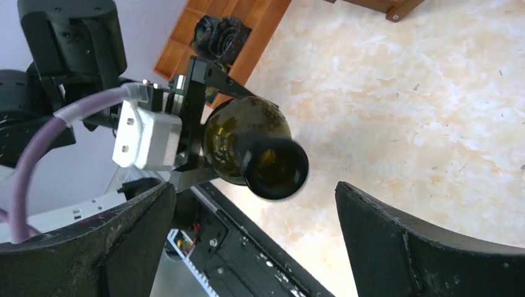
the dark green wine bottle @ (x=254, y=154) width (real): 2.6 inches
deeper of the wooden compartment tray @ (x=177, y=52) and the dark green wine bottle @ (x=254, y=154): The wooden compartment tray
